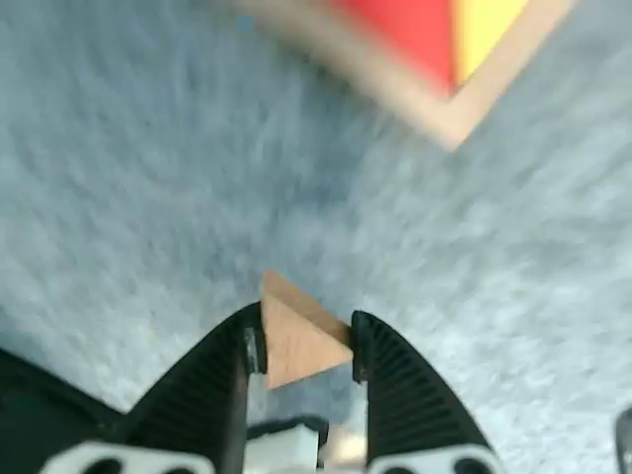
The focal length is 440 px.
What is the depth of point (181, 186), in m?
0.140
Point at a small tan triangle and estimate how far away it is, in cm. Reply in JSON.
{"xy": [306, 338], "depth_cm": 11.5}
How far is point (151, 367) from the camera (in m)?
0.175
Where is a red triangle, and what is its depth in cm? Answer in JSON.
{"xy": [411, 25], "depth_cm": 10.7}
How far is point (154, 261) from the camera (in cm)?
15.3
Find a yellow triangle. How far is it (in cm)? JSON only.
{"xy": [481, 22], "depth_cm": 10.7}
